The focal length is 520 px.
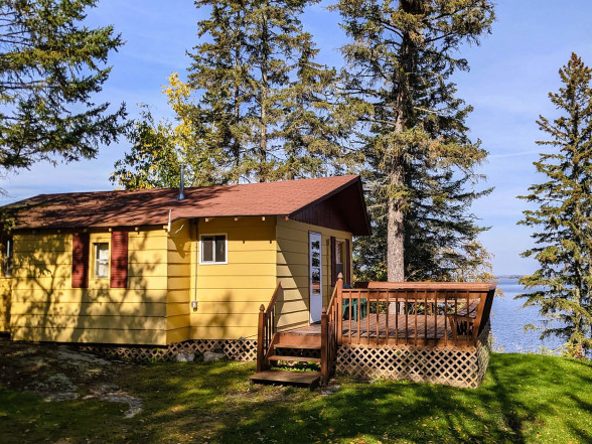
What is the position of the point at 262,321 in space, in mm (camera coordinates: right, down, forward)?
(-712, 2110, 10921)

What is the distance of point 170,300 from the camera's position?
41.7ft

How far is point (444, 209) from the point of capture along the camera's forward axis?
23.7m

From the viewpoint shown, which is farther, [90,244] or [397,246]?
[397,246]

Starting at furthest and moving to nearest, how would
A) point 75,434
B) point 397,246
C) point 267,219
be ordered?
1. point 397,246
2. point 267,219
3. point 75,434

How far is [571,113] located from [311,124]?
1178 cm

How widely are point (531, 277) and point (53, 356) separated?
745 inches

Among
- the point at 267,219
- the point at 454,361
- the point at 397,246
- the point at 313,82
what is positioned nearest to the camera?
the point at 454,361

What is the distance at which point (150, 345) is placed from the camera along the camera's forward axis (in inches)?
513

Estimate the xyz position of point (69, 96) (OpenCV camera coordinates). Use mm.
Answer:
(-5924, -3299, 13640)

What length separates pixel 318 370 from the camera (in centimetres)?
1177

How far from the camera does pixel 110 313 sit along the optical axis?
519 inches

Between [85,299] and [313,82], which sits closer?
[85,299]

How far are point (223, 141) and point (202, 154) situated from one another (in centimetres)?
128

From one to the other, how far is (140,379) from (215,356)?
7.23 ft

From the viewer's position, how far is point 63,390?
9.88 meters

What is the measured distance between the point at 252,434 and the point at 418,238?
17728 millimetres

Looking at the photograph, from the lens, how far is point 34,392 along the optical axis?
955cm

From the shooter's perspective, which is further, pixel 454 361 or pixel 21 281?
pixel 21 281

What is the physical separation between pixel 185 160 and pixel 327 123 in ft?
26.1

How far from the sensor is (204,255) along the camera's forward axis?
13.4 m

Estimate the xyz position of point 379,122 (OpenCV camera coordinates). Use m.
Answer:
(3.46, -4.15, 21.50)

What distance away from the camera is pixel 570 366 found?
1310 cm
